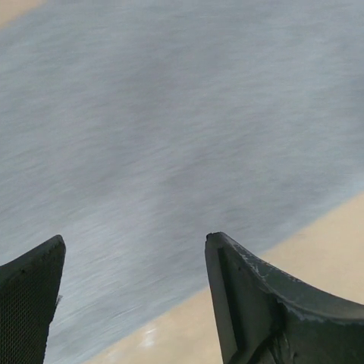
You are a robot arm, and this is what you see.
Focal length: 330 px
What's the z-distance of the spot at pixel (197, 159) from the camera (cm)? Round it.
about 26 cm
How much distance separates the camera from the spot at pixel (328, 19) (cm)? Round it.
about 26 cm
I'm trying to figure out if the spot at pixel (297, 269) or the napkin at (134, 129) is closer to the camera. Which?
the napkin at (134, 129)
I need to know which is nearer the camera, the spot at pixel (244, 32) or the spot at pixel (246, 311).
the spot at pixel (246, 311)
